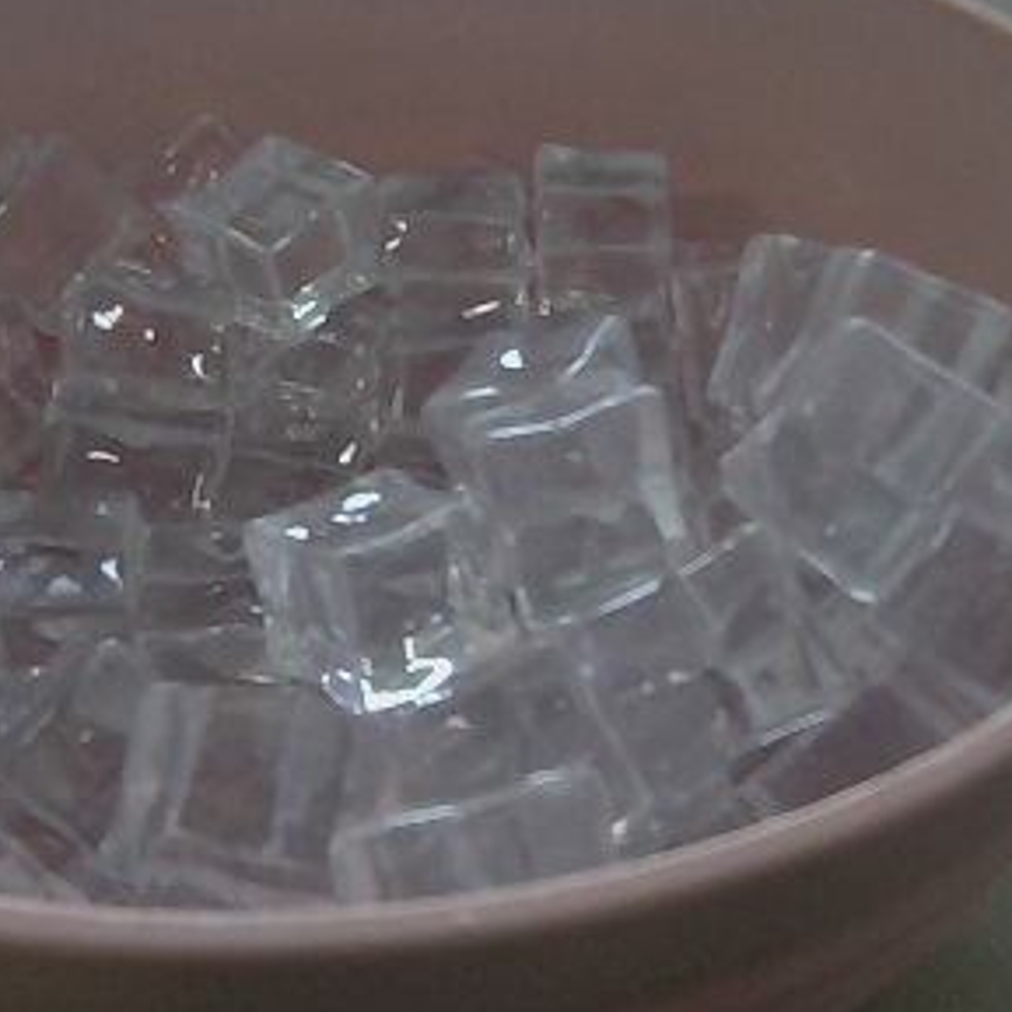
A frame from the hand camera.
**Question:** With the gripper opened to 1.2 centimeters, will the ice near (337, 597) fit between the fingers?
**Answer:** no

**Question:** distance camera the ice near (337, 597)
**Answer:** Roughly 20 centimeters from the viewpoint.

